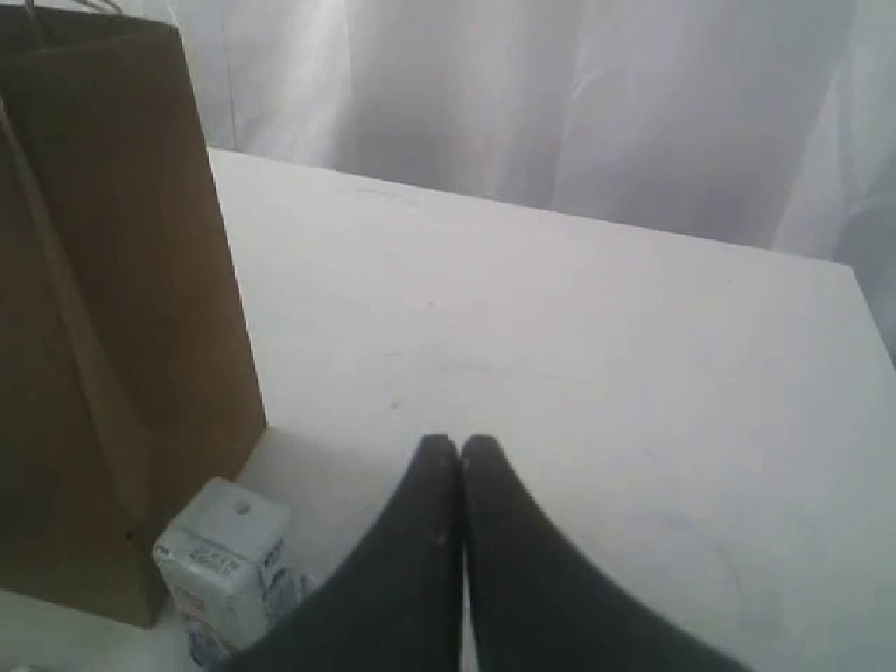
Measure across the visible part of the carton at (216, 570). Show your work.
True size ≈ 5.2 cm
Edge pixels: (169, 589), (286, 543)
Size in the image = √((286 - 169)² + (589 - 543)²) = 126 px
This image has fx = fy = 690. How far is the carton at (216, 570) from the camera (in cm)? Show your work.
Distance = focal length × true size / size in the image = 690 × 5.2 / 126 = 28.5 cm
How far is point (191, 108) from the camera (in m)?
0.30
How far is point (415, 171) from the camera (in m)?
0.83
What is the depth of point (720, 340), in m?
0.58
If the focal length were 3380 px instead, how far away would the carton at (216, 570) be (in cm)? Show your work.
Distance = focal length × true size / size in the image = 3380 × 5.2 / 126 = 139.5 cm
